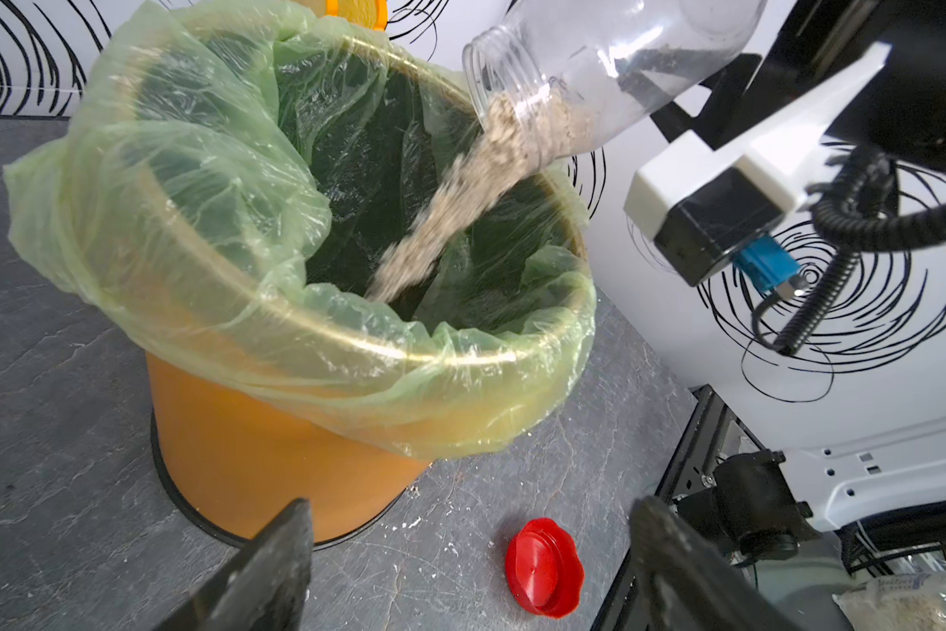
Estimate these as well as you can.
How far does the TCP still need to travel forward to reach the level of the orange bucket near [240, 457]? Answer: around 7.8 cm
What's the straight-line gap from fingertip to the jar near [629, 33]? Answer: around 17.6 cm
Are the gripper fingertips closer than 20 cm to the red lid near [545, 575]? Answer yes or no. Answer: no
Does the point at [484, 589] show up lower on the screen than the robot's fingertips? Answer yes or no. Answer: yes
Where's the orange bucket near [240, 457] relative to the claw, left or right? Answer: left
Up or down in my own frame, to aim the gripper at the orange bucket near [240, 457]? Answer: down
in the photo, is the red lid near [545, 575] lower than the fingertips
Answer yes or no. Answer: yes
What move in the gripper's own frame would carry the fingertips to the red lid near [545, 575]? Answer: 7.2 cm right; 30.7 cm down; 15.2 cm forward
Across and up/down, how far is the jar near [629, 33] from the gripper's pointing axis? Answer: 6.6 cm right; 10.6 cm up
